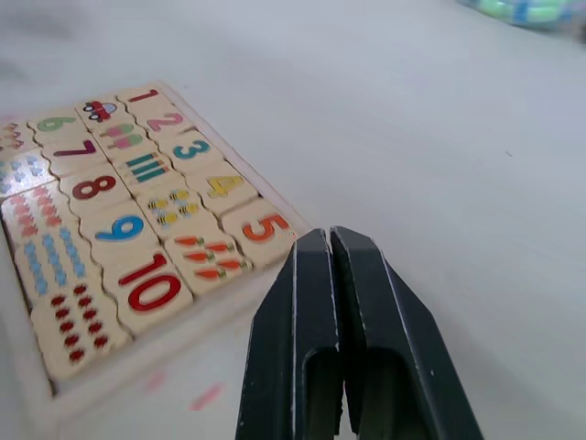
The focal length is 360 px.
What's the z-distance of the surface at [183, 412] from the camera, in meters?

0.122 m or so.

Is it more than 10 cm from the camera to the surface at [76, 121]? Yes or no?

yes

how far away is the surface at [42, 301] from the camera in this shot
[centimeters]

Depth: 14.3 cm.

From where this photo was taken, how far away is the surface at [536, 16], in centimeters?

The surface at [536, 16] sits about 37.2 cm away.

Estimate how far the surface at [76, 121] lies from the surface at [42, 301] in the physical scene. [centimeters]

About 13.3 cm apart.

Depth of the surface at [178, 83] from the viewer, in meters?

It's about 0.270 m away.

